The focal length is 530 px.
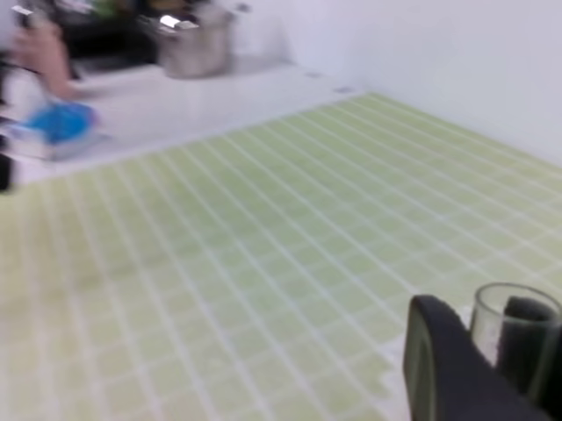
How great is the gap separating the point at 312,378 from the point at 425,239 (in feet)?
0.825

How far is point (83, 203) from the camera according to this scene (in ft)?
2.552

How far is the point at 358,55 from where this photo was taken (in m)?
1.106

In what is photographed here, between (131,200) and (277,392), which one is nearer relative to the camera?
(277,392)

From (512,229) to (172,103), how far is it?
0.768 meters

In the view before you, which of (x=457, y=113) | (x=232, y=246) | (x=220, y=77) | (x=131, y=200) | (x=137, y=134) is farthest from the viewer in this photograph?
(x=220, y=77)

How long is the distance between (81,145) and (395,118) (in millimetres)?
577

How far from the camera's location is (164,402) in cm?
45.3

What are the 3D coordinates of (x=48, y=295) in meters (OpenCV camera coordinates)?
(-0.247, 0.077, 0.594)

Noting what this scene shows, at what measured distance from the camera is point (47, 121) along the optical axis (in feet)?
3.266

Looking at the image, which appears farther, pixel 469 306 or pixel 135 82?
pixel 135 82

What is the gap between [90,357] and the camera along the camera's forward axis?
1.656 feet

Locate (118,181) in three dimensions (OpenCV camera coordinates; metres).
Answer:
(-0.238, -0.068, 0.831)

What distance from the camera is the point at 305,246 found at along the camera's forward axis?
0.639 m

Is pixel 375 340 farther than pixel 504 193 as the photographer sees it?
No

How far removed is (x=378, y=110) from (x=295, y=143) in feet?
0.677

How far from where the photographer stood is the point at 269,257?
625mm

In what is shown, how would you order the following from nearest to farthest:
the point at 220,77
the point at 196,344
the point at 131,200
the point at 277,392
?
1. the point at 277,392
2. the point at 196,344
3. the point at 131,200
4. the point at 220,77

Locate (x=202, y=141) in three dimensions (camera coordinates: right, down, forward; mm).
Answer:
(-124, -148, 945)

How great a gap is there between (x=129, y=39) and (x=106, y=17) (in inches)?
12.87

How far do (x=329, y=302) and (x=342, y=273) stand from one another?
0.051m

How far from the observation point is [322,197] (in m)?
0.737

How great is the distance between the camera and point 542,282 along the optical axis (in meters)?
0.552
